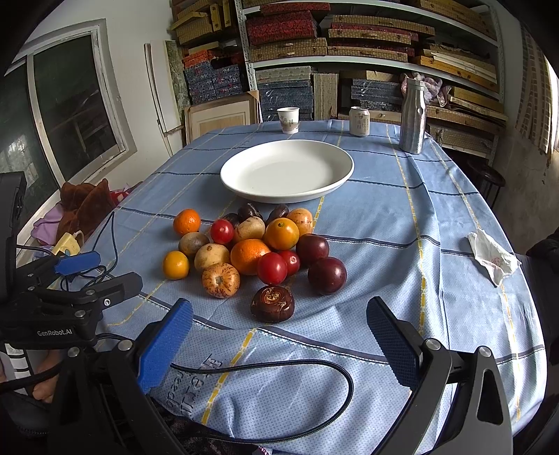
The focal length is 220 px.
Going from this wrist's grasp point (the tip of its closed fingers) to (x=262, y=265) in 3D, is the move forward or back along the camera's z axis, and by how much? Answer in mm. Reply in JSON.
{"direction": "forward", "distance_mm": 81}

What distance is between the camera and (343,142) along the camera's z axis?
21.65 inches

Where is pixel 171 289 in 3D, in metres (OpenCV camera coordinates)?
(-0.136, 0.064, 0.237)

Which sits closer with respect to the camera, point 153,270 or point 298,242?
point 298,242

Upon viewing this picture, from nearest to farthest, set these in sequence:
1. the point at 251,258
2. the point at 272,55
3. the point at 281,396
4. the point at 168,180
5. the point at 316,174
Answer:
the point at 281,396 → the point at 251,258 → the point at 316,174 → the point at 168,180 → the point at 272,55

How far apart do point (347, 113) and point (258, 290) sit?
1.518 metres

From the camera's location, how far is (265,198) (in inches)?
12.57

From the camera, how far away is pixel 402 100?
1.051 meters

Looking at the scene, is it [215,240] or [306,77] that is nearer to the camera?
[215,240]

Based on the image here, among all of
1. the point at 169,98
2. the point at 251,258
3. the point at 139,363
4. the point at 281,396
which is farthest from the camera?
the point at 169,98

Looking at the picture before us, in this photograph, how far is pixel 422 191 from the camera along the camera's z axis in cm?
32.9

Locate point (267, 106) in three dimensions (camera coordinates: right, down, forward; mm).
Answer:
(-105, -970, 1378)

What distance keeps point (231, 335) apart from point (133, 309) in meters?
0.144

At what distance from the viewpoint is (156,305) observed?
0.711 feet

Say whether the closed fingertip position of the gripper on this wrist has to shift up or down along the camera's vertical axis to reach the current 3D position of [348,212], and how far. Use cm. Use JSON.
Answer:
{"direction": "up", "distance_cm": 7.6}

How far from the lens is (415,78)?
0.911 m

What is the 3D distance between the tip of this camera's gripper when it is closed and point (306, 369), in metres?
0.078

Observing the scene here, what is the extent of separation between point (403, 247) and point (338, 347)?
164 millimetres

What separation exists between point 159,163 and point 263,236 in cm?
157.9

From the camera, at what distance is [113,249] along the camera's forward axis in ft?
1.064

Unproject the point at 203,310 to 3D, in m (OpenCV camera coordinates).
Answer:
(-0.083, 0.076, 0.208)

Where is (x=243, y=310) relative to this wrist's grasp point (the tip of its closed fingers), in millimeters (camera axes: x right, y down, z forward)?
(-39, 37, 79)

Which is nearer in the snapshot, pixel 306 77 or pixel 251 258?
pixel 251 258

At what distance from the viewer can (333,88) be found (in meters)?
1.185

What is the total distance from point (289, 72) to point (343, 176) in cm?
132.2

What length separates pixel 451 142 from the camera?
1012 mm

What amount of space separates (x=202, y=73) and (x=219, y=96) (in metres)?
0.284
